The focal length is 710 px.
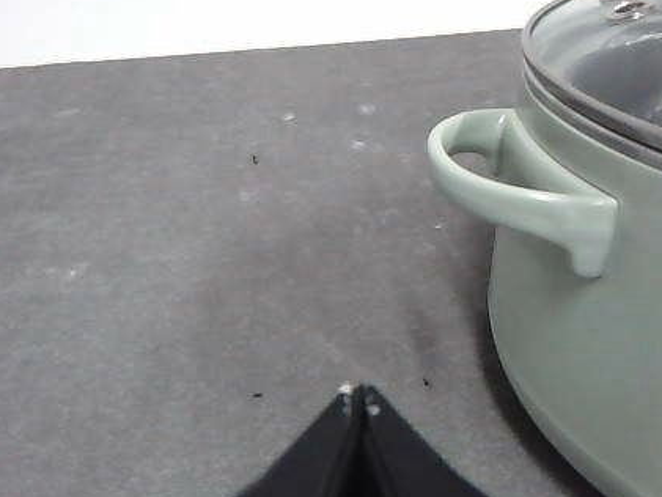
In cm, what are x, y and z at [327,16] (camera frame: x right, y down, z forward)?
(-0.3, -24.0, 74.8)

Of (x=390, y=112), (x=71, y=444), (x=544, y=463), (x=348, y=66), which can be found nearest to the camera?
(x=544, y=463)

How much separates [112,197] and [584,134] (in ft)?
1.152

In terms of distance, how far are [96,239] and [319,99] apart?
10.09 inches

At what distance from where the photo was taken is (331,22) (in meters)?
0.751

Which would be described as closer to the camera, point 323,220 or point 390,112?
point 323,220

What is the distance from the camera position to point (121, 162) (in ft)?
1.717

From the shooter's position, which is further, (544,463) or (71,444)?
(71,444)

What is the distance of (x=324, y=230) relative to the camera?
1.394 ft

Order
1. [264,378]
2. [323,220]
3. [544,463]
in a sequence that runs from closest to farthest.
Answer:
[544,463]
[264,378]
[323,220]

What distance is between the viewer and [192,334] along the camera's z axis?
346 millimetres

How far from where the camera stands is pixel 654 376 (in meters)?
0.193

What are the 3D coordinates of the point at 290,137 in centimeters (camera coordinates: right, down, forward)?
(-3.1, -8.4, 54.6)

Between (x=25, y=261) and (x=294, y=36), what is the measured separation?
434 millimetres

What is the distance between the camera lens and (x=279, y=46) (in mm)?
757

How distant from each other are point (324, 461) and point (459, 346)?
0.776 ft

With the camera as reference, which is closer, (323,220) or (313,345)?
(313,345)

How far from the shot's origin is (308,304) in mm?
361

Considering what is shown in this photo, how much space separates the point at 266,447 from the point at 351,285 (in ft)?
0.380

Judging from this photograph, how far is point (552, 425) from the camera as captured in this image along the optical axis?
0.240 metres

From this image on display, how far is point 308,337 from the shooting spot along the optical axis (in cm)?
33.9

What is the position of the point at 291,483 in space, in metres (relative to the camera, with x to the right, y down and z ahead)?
(-0.005, 0.031, 0.092)

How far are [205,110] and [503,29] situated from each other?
35.1 cm
